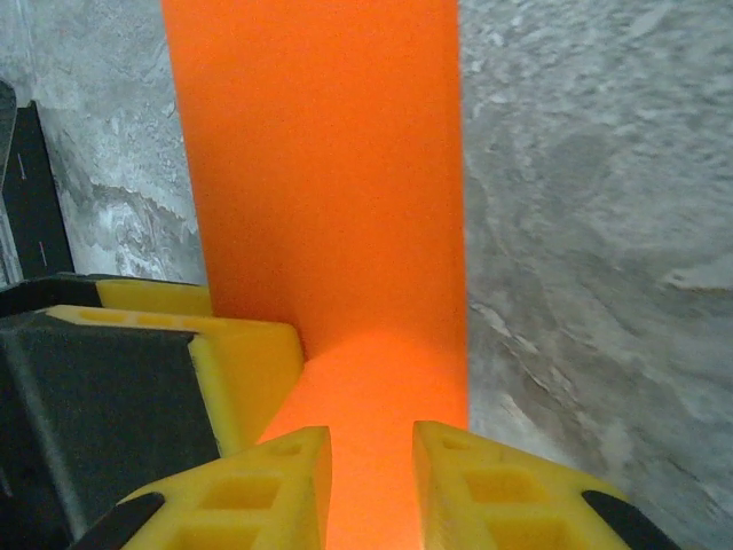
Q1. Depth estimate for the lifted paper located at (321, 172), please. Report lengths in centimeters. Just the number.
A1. 12.0

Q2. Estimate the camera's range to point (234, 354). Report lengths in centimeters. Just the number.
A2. 10.8

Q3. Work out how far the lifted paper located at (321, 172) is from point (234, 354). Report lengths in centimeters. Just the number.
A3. 5.2

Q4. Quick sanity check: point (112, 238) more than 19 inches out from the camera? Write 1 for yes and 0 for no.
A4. 0

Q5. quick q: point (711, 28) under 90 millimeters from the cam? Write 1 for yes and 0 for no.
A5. 1

